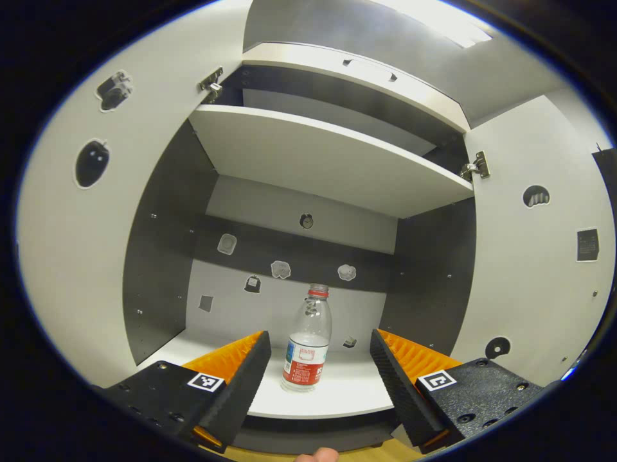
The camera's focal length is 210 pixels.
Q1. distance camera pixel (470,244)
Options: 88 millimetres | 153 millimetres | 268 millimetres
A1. 268 millimetres

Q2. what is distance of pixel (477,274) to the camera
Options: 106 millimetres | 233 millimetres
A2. 233 millimetres

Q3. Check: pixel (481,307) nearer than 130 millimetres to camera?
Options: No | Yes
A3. No

